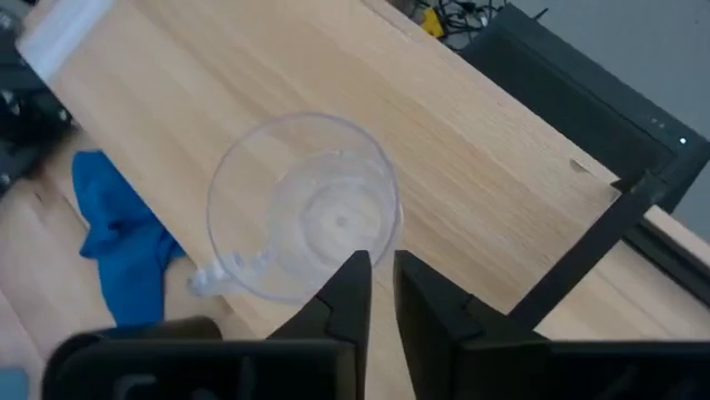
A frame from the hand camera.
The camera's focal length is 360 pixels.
Prompt: Distance, please: fingertips to the blue cloth at (131, 245). I need it in millimeters.
Response: 394 millimeters.

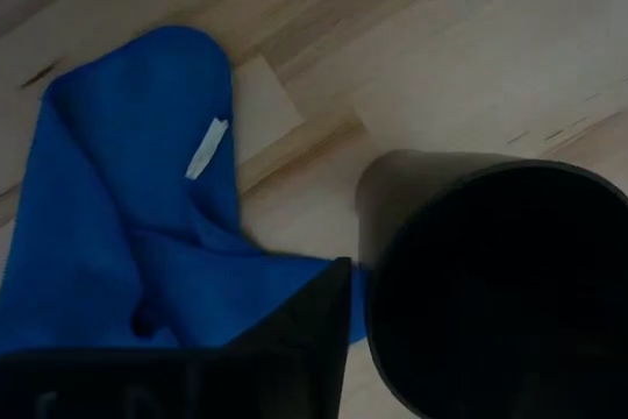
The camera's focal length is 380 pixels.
Prompt: Distance, please: fingertips to the blue cloth at (133, 254). I need it in millimeters.
Response: 161 millimeters.

